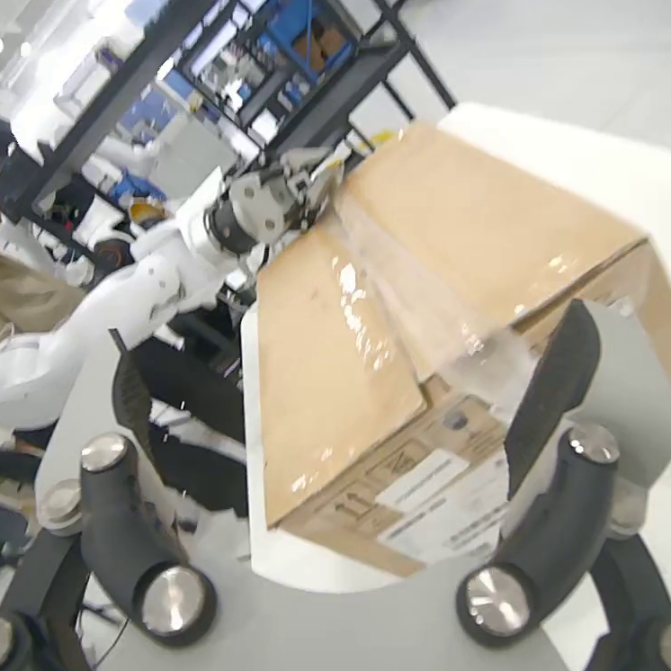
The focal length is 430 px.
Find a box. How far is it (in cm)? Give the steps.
Position in the image: (383, 462)
Opposite edges: (263, 448), (631, 225)
Apparent size = sqrt((631 - 263)**2 + (448 - 225)**2) = 430 px
Actual size ~ 23.4 cm
Depth = focal length * actual size / apparent size = 430 * 23.4 / 430 = 23.4 cm
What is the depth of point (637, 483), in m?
0.076
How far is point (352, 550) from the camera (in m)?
0.250
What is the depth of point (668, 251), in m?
0.336
